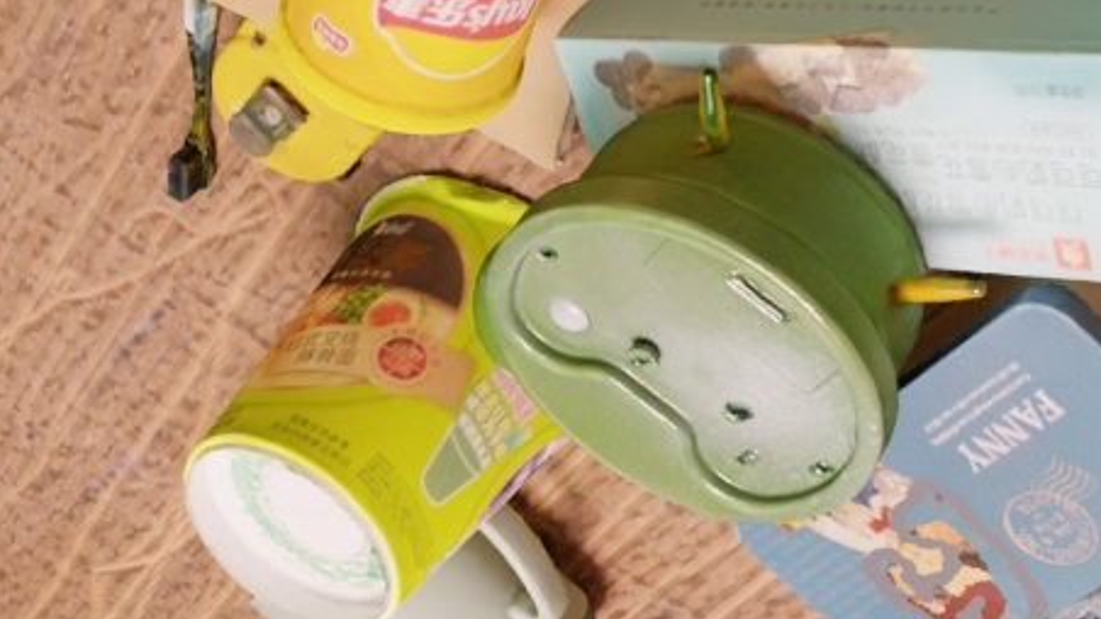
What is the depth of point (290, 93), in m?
0.722
